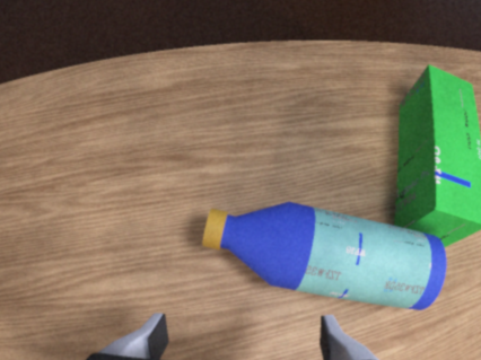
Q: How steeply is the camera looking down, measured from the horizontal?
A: 64 degrees.
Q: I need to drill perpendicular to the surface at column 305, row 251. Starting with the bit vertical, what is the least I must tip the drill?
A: 19 degrees.
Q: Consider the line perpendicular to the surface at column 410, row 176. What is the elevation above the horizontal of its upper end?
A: 0 degrees.
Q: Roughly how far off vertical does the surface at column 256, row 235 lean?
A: 59 degrees.
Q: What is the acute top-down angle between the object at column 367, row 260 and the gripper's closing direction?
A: 11 degrees.
